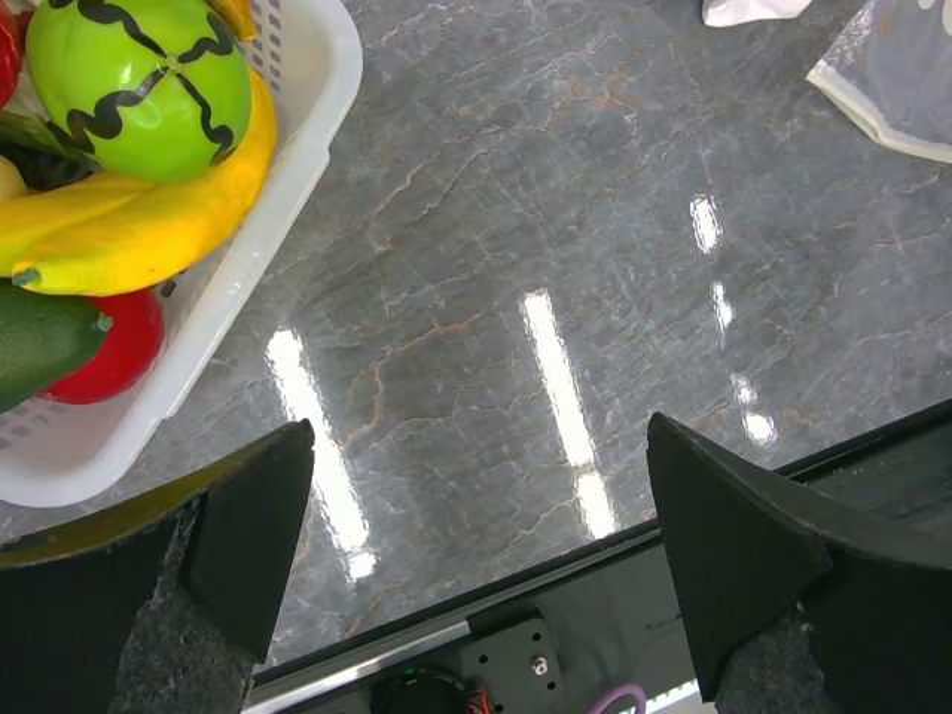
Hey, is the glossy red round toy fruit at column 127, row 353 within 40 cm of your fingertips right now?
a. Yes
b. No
a
